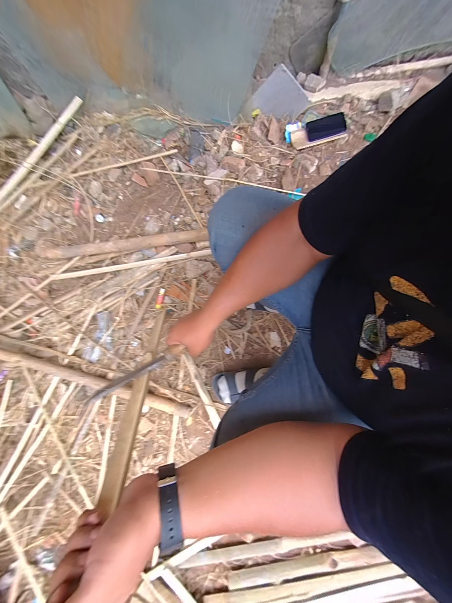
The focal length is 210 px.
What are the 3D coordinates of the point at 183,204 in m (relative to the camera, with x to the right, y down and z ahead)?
(-0.161, -0.372, 0.825)

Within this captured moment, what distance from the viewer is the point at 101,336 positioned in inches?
29.10

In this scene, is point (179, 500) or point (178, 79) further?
point (178, 79)

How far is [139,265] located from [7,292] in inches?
19.97

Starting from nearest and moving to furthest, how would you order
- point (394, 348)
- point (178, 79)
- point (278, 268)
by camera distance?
point (394, 348) → point (278, 268) → point (178, 79)

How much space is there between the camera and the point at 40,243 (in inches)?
32.12

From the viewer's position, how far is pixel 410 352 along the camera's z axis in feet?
0.665

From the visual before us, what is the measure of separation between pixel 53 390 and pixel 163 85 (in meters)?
1.221

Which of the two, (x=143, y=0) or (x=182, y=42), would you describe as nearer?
(x=143, y=0)

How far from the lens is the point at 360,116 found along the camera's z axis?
2.709 feet

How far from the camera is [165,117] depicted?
864mm

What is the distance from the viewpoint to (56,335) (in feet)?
2.475

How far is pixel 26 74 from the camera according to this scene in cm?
81.7

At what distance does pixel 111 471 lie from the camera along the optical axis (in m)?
0.287

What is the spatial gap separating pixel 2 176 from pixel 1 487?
3.599 ft

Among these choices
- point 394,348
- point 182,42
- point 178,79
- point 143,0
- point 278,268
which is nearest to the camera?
point 394,348

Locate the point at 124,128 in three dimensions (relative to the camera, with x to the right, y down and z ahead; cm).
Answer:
(-40.5, -68.6, 85.4)

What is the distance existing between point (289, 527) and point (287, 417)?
12.7cm

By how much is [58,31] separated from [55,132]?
28.0cm

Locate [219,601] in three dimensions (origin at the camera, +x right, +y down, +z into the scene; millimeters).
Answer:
(-18, 870, 624)

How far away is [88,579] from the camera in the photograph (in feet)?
0.573

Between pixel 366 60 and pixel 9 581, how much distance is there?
2.061m

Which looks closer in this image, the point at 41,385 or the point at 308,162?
the point at 41,385
